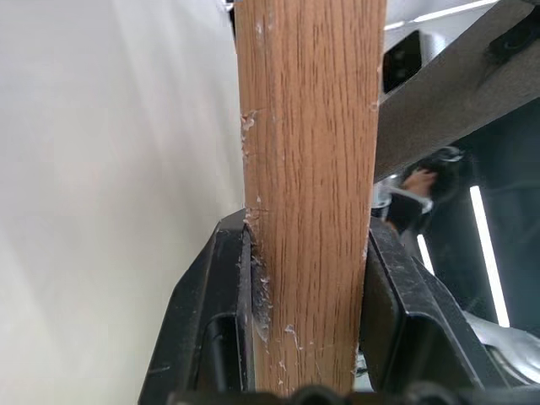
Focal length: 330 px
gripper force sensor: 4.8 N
I'm wondering how far the surface at (254, 261) is from the wood rail seen at (309, 195).
About 2.1 centimetres, straight-line.
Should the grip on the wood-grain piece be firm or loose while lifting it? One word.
Firm
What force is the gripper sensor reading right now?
The gripper force sensor reads 4.8 N.
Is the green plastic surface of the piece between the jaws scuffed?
The piece between the jaws is brown with a wood grain, not green plastic, and its edges are scuffed.
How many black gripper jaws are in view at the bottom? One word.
Two
